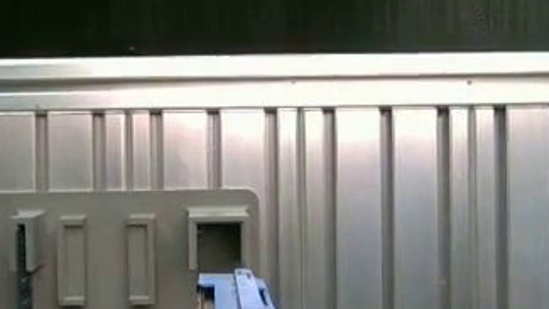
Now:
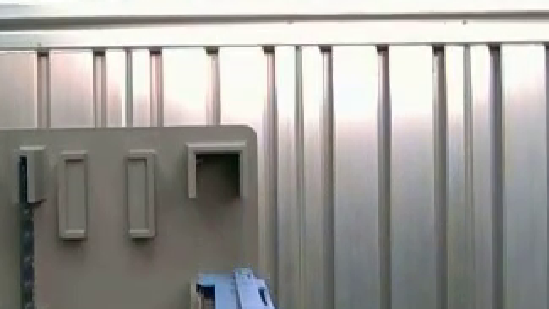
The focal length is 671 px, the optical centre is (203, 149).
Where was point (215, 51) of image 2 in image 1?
[216, 113]
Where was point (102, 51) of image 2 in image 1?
[101, 113]
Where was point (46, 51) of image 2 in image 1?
[44, 113]
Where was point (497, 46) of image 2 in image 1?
[502, 108]
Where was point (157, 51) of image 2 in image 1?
[158, 113]
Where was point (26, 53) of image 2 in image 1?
[24, 114]
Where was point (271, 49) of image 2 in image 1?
[273, 111]
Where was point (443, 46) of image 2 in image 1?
[447, 108]
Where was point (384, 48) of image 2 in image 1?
[387, 109]
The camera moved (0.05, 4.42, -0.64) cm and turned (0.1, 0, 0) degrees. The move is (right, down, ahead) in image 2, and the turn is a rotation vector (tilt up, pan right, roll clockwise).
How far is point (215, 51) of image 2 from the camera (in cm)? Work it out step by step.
In image 1: (216, 113)
Lens distortion: small
Without the rotation = (216, 113) rotated by (-0.1, 0, 0) degrees = (216, 114)
Shift in y = 114 - 51 = 63 px
Pixels from centre = 114 - 149 = -35 px
Depth = (focal length * move down - pixels from centre * move ahead) / shift = (671 * 4.42 - (-35) * (-0.64)) / 63 = (2965.82 - 22.4) / 63 = 2943.42 / 63 = 46.7 cm
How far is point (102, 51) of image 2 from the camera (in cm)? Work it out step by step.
In image 1: (101, 113)
Lens distortion: small
Without the rotation = (101, 113) rotated by (-0.1, 0, 0) degrees = (101, 114)
Shift in y = 114 - 51 = 63 px
Pixels from centre = 114 - 149 = -35 px
Depth = (focal length * move down - pixels from centre * move ahead) / shift = (671 * 4.42 - (-35) * (-0.64)) / 63 = (2965.82 - 22.4) / 63 = 2943.42 / 63 = 46.7 cm
